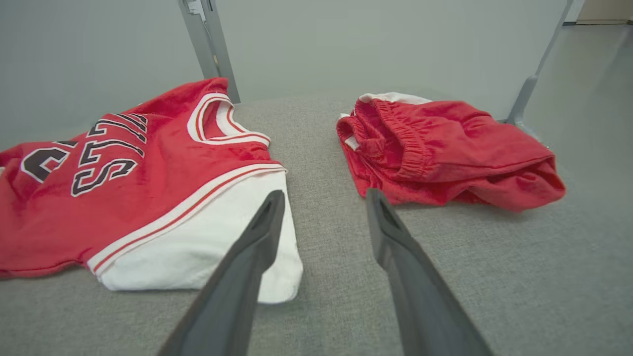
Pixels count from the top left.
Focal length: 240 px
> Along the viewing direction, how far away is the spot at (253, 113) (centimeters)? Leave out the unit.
36.0
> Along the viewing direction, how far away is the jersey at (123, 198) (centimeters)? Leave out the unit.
21.5
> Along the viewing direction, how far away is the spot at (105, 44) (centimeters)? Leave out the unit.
54.6
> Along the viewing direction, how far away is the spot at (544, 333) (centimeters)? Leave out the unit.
13.9
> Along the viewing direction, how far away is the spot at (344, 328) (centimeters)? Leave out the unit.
14.7
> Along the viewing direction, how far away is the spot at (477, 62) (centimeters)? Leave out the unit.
72.8
